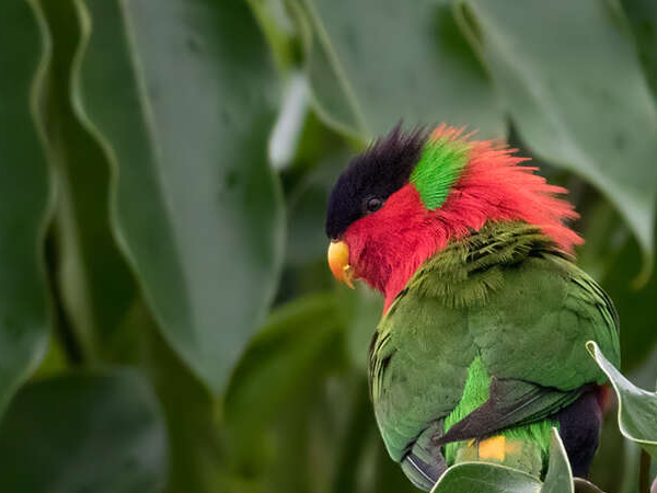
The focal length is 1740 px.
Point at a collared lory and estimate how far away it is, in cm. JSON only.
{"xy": [471, 304], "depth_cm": 55.3}
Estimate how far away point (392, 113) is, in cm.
67.4
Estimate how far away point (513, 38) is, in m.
0.72
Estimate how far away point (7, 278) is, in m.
0.66
